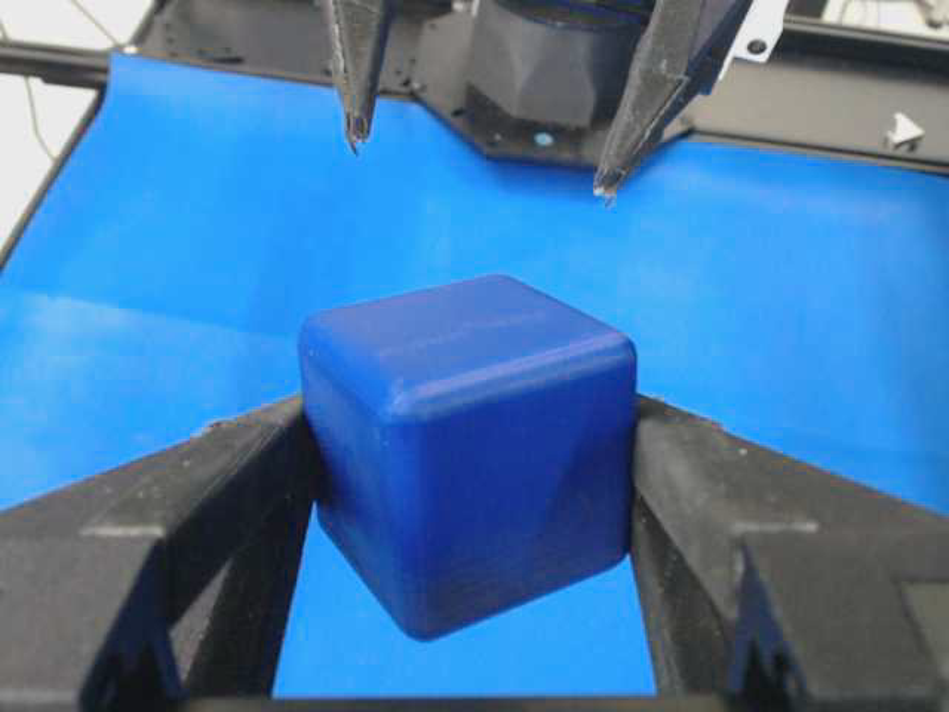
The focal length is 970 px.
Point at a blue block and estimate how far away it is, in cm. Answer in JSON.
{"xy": [467, 445], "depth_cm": 12.4}
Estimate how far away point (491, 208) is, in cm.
60.9
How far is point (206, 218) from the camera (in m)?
0.582
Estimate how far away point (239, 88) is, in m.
0.645
